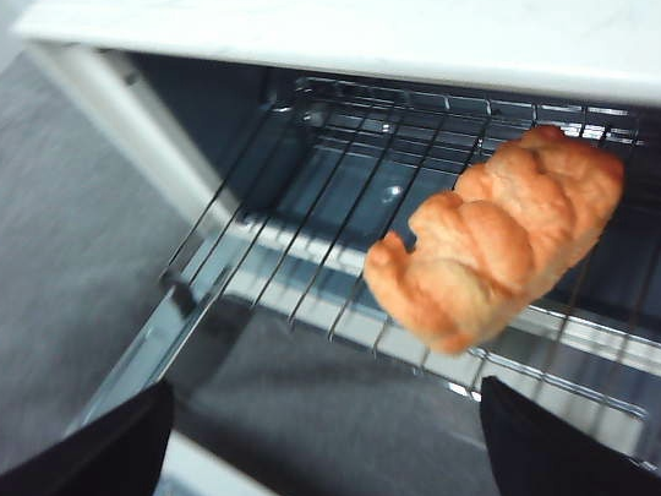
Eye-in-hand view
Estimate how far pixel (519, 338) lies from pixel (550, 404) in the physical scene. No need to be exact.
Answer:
Approximately 40 mm
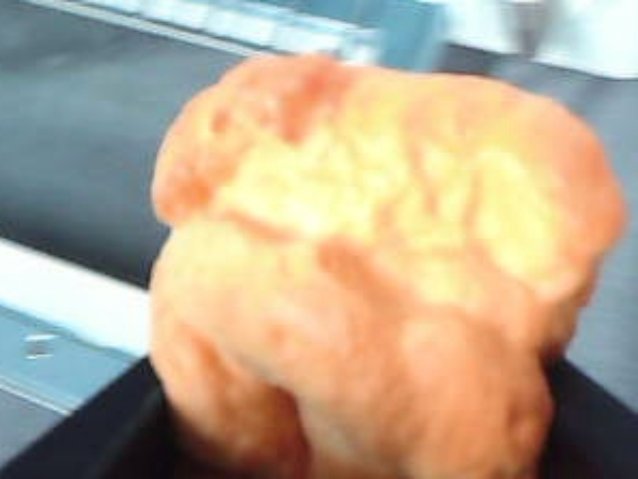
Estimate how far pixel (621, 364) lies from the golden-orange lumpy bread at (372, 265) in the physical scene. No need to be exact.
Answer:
Approximately 240 mm
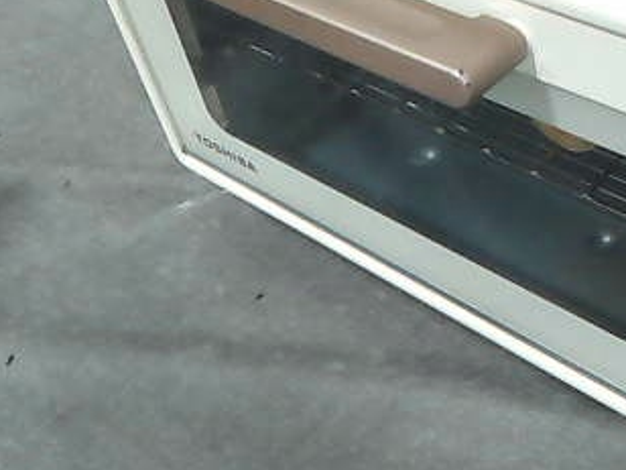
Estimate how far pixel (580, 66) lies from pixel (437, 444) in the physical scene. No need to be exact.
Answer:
Approximately 194 mm
